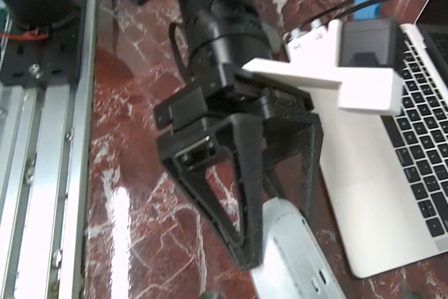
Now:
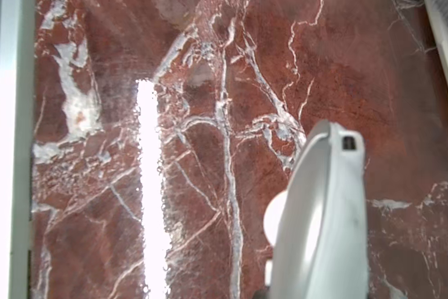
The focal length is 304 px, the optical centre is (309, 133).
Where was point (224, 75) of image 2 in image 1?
hidden
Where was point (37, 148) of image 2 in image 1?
[89, 229]
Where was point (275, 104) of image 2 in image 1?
[226, 194]
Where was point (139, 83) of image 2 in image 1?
[148, 188]
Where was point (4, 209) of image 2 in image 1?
[69, 265]
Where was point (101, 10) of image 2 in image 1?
[128, 149]
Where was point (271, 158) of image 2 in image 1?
hidden
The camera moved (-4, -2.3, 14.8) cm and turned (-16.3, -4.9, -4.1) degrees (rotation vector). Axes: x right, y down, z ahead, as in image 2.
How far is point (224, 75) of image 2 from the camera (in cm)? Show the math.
In image 1: hidden, so can't triangulate
Estimated depth ≈ 17.4 cm
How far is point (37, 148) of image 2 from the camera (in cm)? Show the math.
In image 1: (89, 229)
Lens distortion: small, but non-square pixels can throw off triangulation
Estimated depth ≈ 15.4 cm
